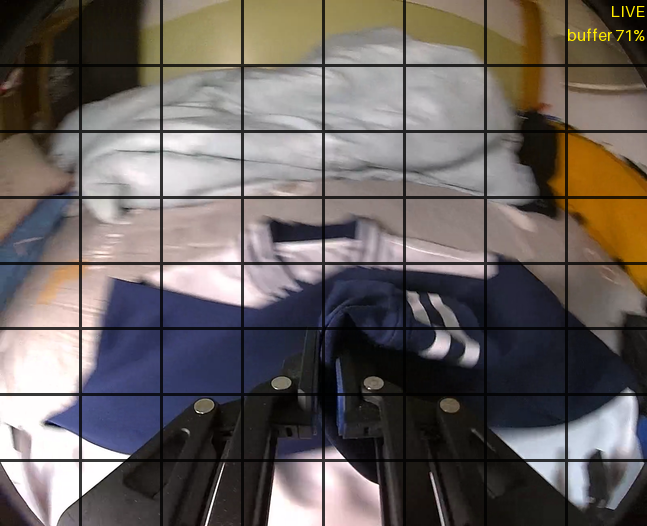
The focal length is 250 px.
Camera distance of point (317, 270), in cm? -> 27 centimetres
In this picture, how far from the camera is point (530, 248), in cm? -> 29 centimetres
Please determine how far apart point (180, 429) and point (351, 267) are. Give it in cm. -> 24 centimetres
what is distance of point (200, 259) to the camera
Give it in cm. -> 29 centimetres
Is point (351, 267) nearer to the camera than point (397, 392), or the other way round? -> Point (397, 392)
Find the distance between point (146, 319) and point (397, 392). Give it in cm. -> 25 centimetres
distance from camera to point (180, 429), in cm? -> 5 centimetres
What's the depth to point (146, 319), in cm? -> 21 centimetres
